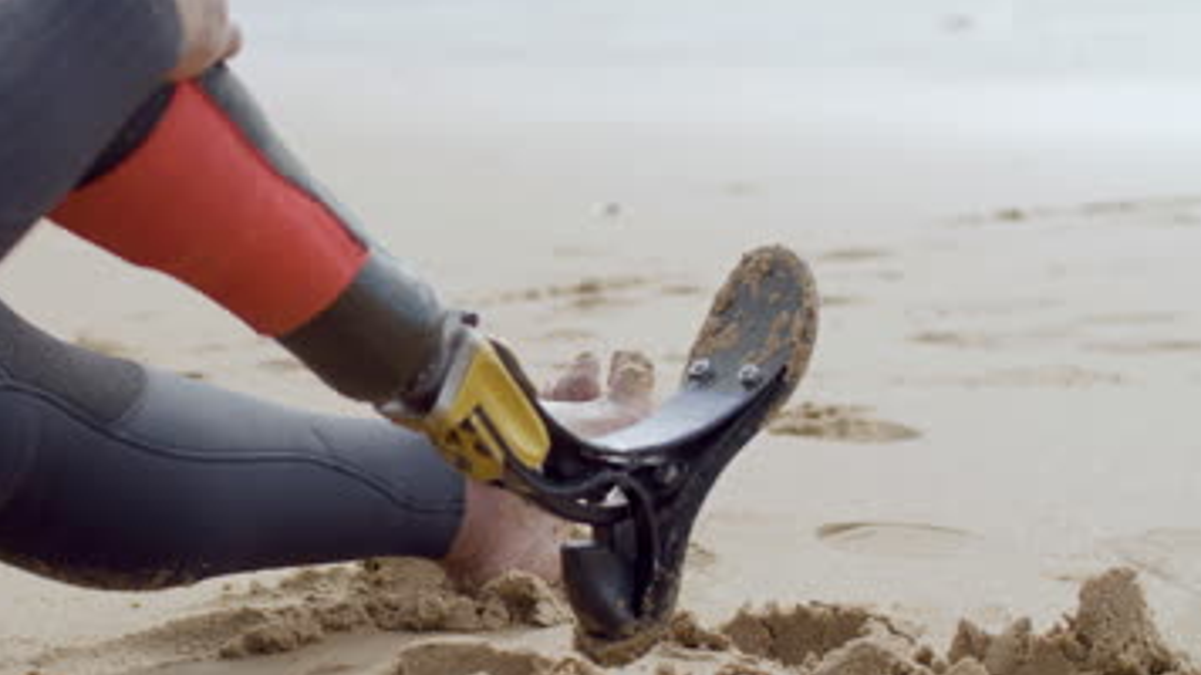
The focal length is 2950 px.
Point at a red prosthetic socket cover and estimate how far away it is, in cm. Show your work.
Position in the image: (217, 221)
Edges: (116, 167), (345, 285)
Apparent span = √((345 − 116)² + (285 − 167)²) = 258 px
Actual span ≈ 12.5 cm
Distance = focal length × actual span ÷ apparent span = 2950 × 12.5 ÷ 258 = 142.9 cm
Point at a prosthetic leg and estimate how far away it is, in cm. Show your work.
Position in the image: (447, 359)
Edges: (109, 170), (710, 487)
Apparent span = √((710 − 109)² + (487 − 170)²) = 679 px
Actual span ≈ 34.7 cm
Distance = focal length × actual span ÷ apparent span = 2950 × 34.7 ÷ 679 = 150.8 cm
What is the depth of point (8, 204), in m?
1.283
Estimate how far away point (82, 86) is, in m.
1.301
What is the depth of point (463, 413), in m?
1.517
